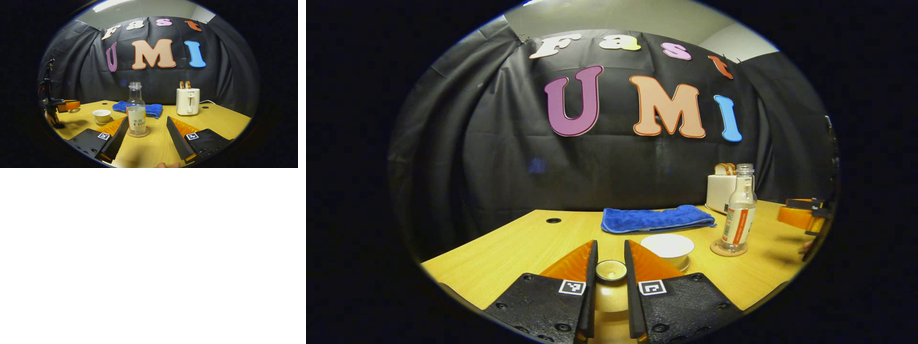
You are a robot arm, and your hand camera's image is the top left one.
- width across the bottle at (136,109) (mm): 58
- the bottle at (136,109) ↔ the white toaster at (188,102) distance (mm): 281
